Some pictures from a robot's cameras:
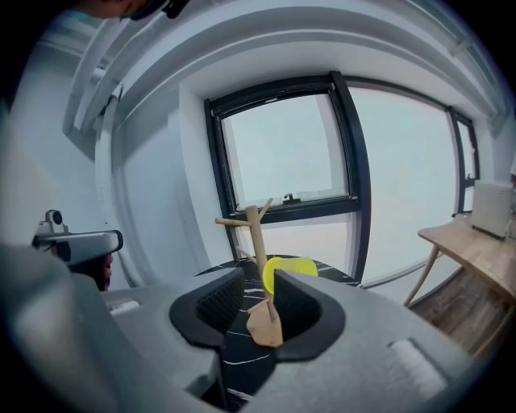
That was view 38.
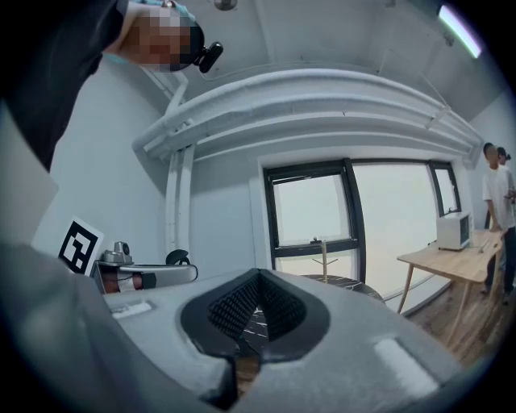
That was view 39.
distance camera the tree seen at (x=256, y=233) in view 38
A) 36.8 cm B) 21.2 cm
B) 21.2 cm
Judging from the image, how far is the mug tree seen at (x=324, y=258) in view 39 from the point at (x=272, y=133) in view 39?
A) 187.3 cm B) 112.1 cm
B) 112.1 cm
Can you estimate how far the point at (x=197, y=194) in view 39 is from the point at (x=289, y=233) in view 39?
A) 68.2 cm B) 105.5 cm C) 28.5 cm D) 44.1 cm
B) 105.5 cm
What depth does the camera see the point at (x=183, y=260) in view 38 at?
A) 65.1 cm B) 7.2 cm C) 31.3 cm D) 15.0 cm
A) 65.1 cm
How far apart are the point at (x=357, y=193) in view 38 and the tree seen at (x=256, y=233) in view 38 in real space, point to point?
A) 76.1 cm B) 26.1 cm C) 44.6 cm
A) 76.1 cm
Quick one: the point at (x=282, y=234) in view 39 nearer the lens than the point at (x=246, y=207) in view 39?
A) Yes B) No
B) No
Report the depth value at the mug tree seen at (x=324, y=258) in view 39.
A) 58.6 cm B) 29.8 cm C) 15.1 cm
A) 58.6 cm
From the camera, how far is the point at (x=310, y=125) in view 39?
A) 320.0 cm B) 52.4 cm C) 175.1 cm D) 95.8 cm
D) 95.8 cm
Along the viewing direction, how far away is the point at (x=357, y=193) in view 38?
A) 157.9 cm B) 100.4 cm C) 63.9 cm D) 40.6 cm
C) 63.9 cm
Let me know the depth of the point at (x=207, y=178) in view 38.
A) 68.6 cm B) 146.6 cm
A) 68.6 cm
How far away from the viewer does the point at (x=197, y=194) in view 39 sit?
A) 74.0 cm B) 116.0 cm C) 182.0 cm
B) 116.0 cm
